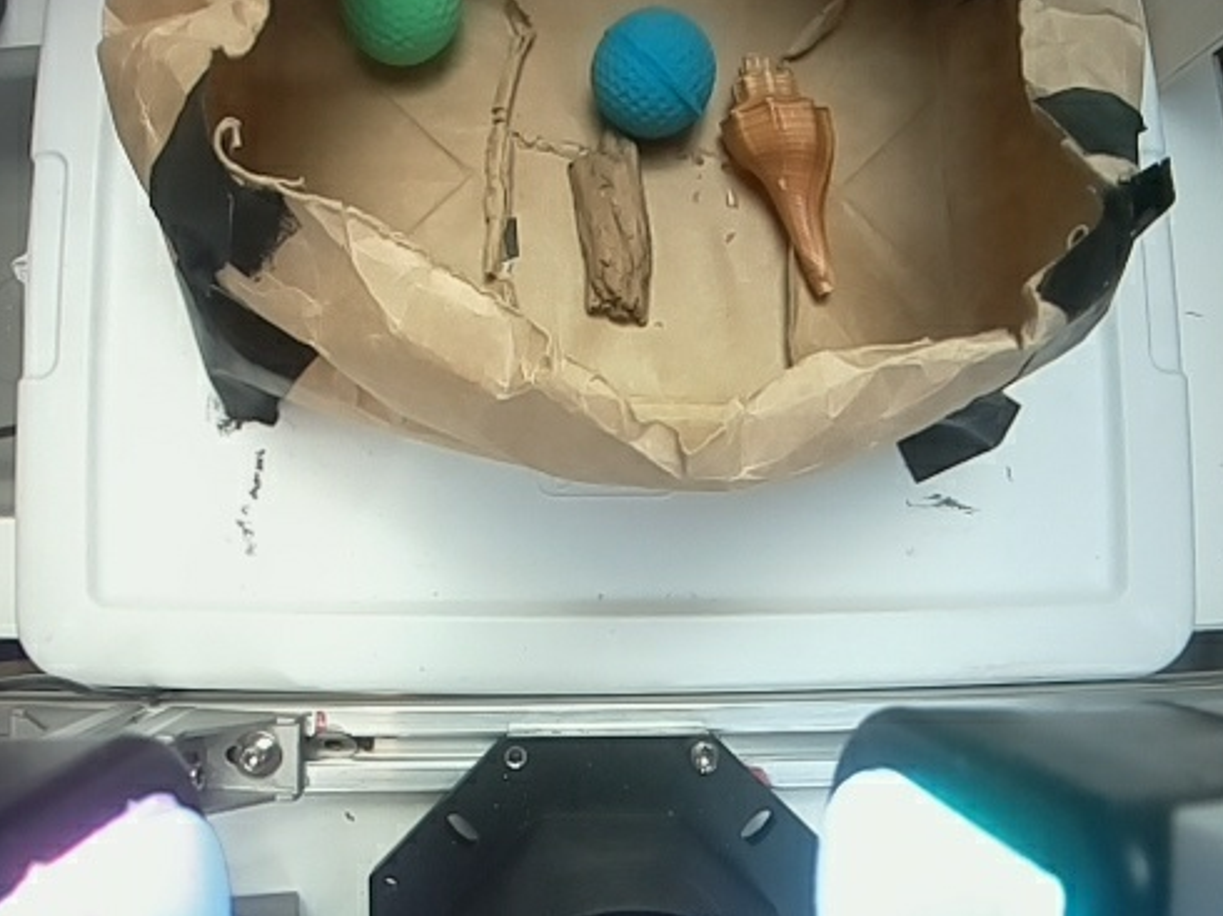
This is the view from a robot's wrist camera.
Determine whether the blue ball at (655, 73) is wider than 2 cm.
Yes.
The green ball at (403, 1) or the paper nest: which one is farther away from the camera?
Between the green ball at (403, 1) and the paper nest, the one lying at greater depth is the green ball.
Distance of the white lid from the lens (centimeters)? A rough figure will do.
The camera sees the white lid at a depth of 28 cm.
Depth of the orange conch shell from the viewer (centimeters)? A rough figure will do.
From where the picture was taken, the orange conch shell is about 27 cm away.
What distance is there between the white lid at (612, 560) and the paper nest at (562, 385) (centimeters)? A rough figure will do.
Measured point to point, the white lid and the paper nest are 12 cm apart.
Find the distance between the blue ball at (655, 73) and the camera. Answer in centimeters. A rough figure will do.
The estimated depth of the blue ball at (655, 73) from the camera is 26 cm.
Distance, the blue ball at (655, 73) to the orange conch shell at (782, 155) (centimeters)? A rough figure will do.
The estimated distance from the orange conch shell to the blue ball at (655, 73) is 5 cm.
